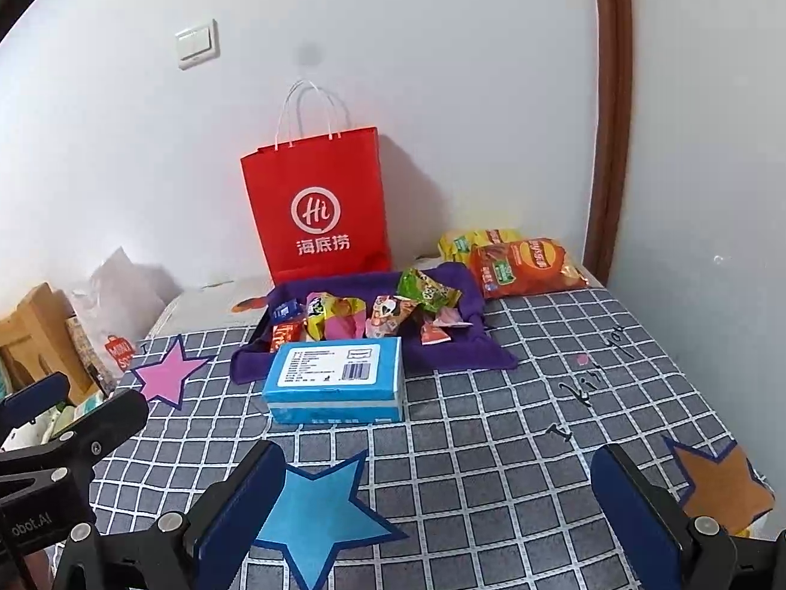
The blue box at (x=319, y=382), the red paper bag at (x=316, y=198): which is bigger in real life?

the red paper bag

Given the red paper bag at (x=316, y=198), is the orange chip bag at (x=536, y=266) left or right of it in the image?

right

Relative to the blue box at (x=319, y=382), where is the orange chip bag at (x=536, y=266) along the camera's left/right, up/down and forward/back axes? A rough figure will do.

29 cm right, 17 cm up, 22 cm forward

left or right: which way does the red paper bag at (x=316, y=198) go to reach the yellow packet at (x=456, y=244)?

right

